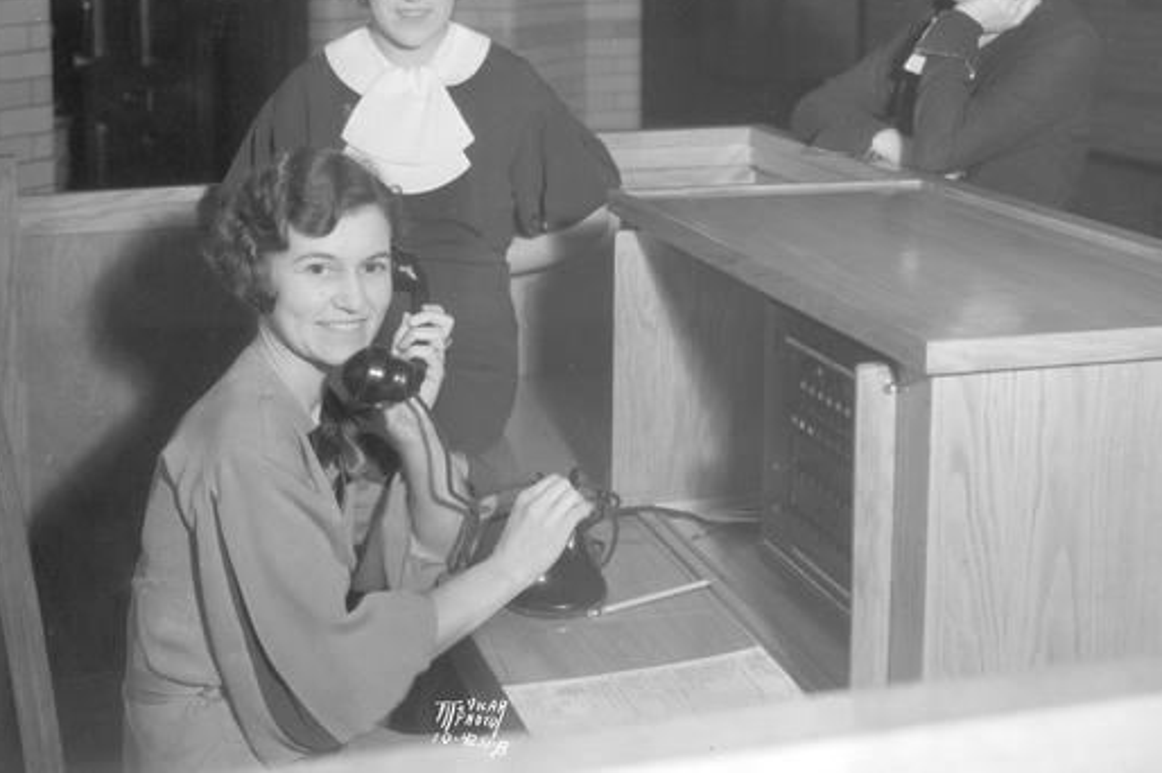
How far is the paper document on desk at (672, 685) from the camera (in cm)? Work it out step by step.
Edges: (516, 715), (785, 670)
Actual span ~ 18.8 cm
Span in pixels = sqrt((785 - 516)**2 + (715 - 670)**2) = 273 px
Focal length ~ 1720 px
Depth = focal length * actual span / span in pixels = 1720 * 18.8 / 273 = 118.4 cm
